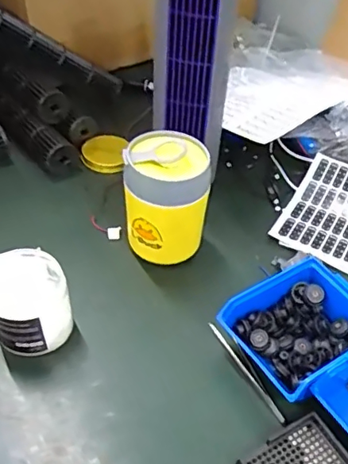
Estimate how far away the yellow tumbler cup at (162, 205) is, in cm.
58.5
